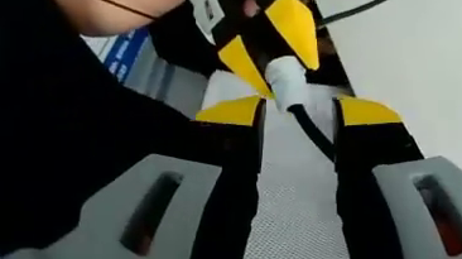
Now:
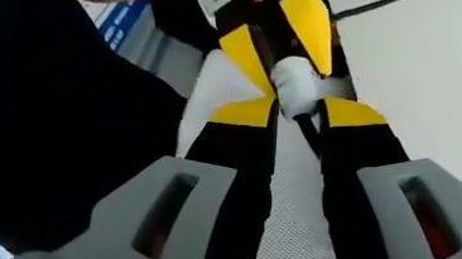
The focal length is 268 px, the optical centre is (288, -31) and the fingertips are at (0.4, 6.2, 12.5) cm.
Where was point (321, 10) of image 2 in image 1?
[303, 12]
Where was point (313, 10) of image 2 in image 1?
[296, 13]
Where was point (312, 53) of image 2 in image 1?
[298, 51]
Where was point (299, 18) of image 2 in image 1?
[284, 22]
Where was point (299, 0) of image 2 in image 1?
[282, 6]
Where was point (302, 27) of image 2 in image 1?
[287, 29]
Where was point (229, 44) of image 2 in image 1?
[227, 56]
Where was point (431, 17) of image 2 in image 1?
[417, 14]
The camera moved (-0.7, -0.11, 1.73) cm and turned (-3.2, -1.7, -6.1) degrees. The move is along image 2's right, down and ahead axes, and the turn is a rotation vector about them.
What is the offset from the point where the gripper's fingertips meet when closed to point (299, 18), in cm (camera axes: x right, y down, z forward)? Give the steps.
Match in image 1: (284, 22)
Lens distortion: too large to triangulate
Depth ≈ 15.0 cm
Right of the camera = (x - centre x) · depth / focal length = (299 - 288) · 15.0 / 268 = 0.6 cm
Down from the camera = (y - centre y) · depth / focal length = (18 - (-31)) · 15.0 / 268 = 2.7 cm
Offset = (right, down, depth) - fingertips = (0.6, 2.7, 15.0) - (0.4, 6.2, 12.5) = (0.2, -3.5, 2.5) cm
If I closed now, would that point be between the fingertips? no
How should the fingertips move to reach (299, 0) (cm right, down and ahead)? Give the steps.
Match in image 1: (282, 6)
Lens distortion: small
Corrected for the turn = (282, 6) rotated by (3.2, 1.7, 6.1) degrees = (287, -10)
Parallax in x = 287 - 299 = -12 px
Pixels from centre = 287 - 288 = -1 px
Depth = (focal length · move right - pixels from centre · move ahead) / parallax = (268 · (-0.7) - (-1) · 1.73) / (-12) = (-187.6 - (-1.73)) / (-12) = -185.87 / (-12) = 15.5 cm
Right of the camera = (x - centre x) · depth / focal length = (299 - 288) · 15.5 / 268 = 0.6 cm
Down from the camera = (y - centre y) · depth / focal length = (0 - (-31)) · 15.5 / 268 = 1.8 cm
Offset = (right, down, depth) - fingertips = (0.6, 1.8, 15.5) - (0.4, 6.2, 12.5) = (0.2, -4.4, 3.0) cm
If I closed now, would that point be between the fingertips? no
